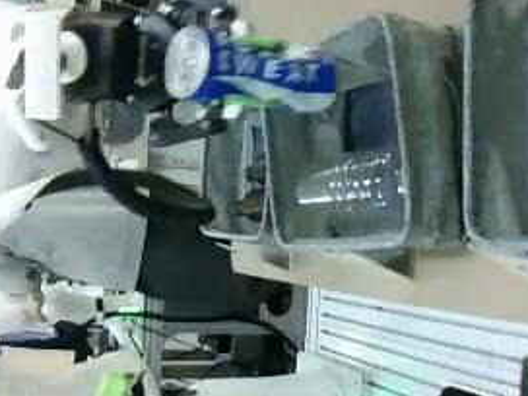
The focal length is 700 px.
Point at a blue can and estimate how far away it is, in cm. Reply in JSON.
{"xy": [210, 65], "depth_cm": 50.5}
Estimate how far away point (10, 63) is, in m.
0.518
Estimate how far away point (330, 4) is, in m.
0.984
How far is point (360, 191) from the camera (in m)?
0.768
